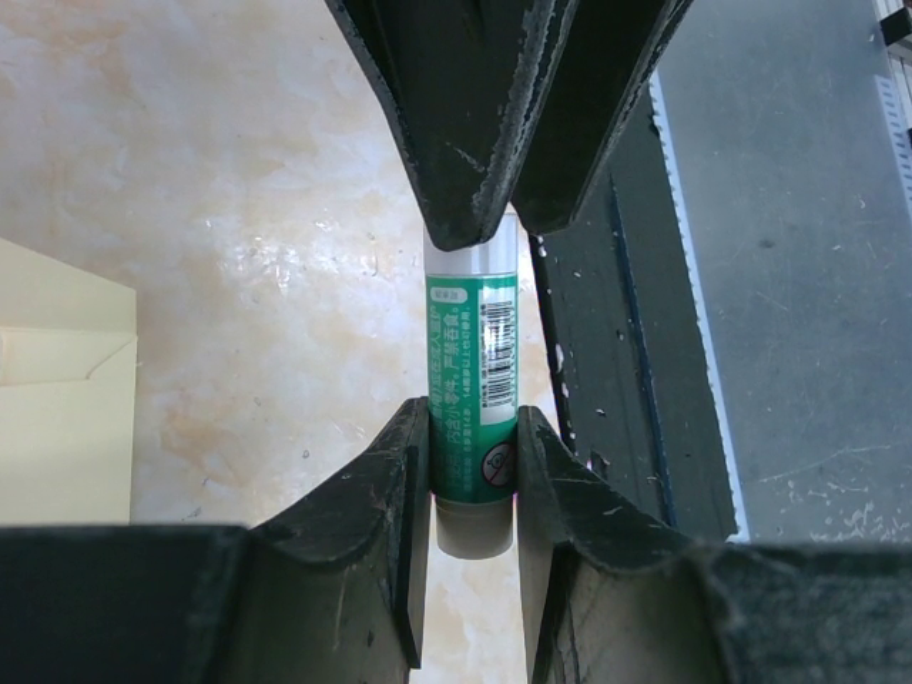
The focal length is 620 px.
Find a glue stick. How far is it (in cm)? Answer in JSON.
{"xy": [468, 274], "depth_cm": 12.2}
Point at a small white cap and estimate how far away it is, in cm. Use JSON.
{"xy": [472, 523], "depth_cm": 13.0}
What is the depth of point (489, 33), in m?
0.093
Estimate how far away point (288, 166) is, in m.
0.271
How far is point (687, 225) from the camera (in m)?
0.406
